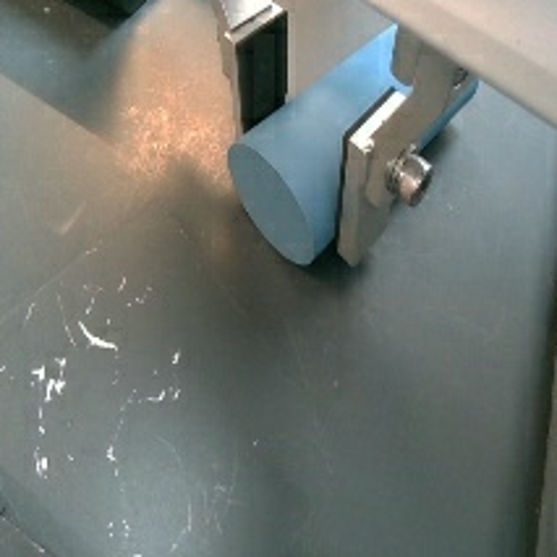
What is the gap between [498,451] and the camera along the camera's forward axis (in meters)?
0.123

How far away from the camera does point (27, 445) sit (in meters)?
0.114

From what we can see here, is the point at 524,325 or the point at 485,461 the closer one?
the point at 485,461

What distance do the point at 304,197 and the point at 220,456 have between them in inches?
2.47

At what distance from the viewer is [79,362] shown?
124 mm

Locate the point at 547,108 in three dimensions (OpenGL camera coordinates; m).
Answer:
(0.043, 0.020, -0.063)

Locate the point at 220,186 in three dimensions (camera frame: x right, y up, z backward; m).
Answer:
(-0.022, 0.026, -0.156)

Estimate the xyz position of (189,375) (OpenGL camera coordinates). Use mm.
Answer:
(-27, -22, -126)

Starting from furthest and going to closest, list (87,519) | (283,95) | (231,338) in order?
(283,95) → (231,338) → (87,519)

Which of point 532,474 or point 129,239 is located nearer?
point 532,474

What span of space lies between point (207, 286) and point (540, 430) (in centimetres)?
11.2

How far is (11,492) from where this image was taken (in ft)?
0.358

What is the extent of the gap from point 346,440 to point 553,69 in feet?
0.289

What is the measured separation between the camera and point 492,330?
13.9 centimetres

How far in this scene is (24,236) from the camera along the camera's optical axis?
0.140 m

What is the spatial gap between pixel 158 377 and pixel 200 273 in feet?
0.099

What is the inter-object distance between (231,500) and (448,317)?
8.5 centimetres

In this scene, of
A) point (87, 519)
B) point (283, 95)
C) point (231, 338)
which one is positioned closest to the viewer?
point (87, 519)

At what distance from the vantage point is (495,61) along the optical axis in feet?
0.214

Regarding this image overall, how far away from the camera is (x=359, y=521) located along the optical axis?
112 millimetres

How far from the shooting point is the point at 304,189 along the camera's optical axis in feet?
0.419

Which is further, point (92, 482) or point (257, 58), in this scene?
point (257, 58)

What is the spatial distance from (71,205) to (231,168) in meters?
0.058
